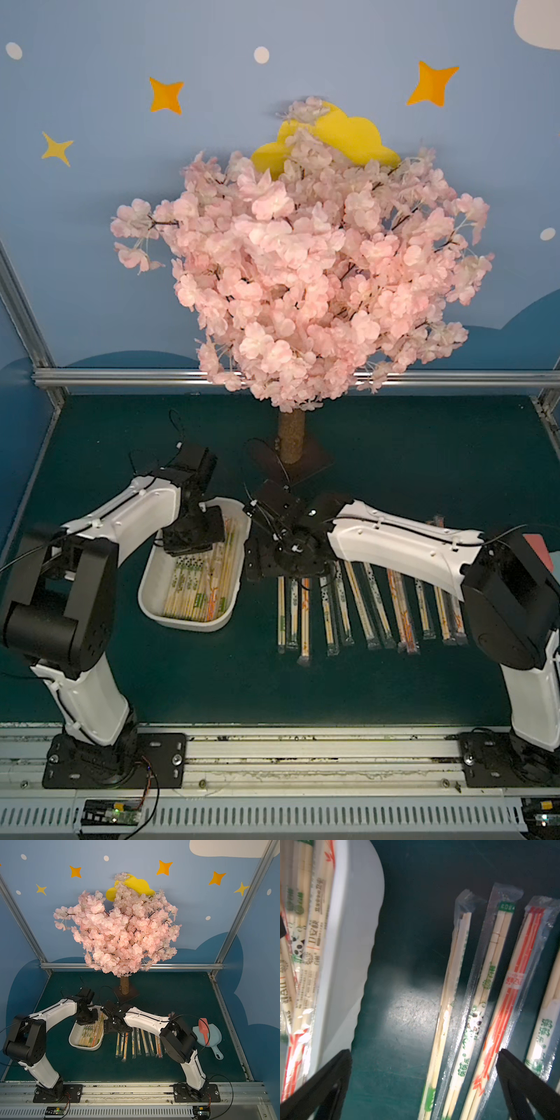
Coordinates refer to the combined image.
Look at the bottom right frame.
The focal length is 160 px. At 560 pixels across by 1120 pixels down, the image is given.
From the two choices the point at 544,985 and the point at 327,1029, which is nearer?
the point at 327,1029

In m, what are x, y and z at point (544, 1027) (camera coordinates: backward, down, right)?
(-0.123, 0.034, 0.097)

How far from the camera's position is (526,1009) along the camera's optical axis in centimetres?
12.6

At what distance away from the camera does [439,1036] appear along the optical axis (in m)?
0.145

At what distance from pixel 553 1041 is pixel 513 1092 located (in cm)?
6.9

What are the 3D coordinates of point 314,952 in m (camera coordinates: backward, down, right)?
(-0.104, -0.017, -0.070)

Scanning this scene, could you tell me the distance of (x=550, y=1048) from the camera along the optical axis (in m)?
0.128

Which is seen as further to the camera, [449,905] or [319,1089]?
[449,905]

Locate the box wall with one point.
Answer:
(346,937)

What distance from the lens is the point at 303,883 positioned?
0.381ft

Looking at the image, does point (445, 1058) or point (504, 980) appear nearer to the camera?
point (504, 980)

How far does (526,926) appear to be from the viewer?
11.1 centimetres

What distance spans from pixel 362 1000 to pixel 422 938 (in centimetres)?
8.2

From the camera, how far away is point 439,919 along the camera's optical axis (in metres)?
0.124

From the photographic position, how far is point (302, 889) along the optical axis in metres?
0.117

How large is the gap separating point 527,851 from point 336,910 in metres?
0.126

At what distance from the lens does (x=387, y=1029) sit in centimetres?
15.7

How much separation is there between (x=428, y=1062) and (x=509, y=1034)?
7.7 cm
